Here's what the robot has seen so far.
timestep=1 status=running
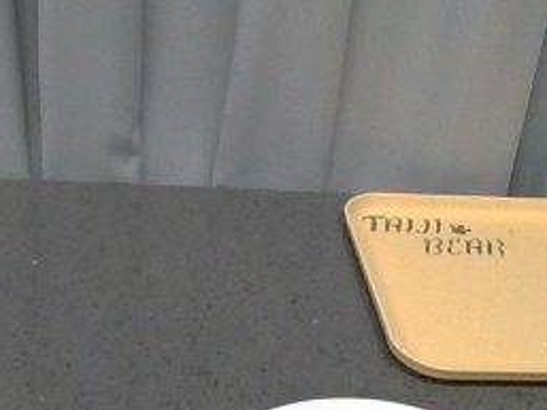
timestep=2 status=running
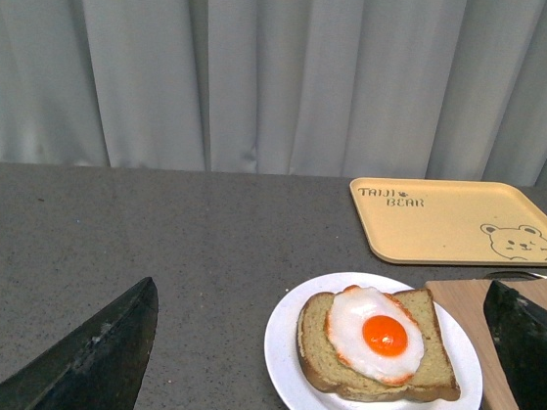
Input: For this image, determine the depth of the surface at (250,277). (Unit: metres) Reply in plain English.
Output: 0.486 meters.
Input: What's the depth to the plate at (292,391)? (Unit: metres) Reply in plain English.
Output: It's about 0.327 meters away.
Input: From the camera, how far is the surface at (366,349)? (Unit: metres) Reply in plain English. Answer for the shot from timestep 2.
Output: Maybe 0.340 meters.
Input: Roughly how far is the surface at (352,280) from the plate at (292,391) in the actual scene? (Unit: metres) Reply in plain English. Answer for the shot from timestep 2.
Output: It comes to 0.153 meters.
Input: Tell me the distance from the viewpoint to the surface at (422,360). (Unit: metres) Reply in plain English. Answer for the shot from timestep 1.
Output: 0.538 meters.
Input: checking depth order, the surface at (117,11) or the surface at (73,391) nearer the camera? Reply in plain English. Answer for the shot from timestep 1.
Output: It looks like the surface at (73,391) is nearer.
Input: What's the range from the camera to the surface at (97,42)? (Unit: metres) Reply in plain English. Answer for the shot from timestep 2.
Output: 0.614 meters.
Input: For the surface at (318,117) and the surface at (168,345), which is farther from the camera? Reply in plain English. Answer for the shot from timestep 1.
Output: The surface at (318,117) is the more distant one.
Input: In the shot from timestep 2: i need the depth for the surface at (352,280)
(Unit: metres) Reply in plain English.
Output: Its depth is about 0.439 meters.
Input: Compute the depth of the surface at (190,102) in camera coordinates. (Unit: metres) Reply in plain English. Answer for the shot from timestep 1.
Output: 0.699 meters.
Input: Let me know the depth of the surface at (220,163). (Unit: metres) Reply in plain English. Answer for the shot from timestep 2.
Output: Its depth is about 0.721 meters.
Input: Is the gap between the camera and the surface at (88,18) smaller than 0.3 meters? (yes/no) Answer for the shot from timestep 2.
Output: No.
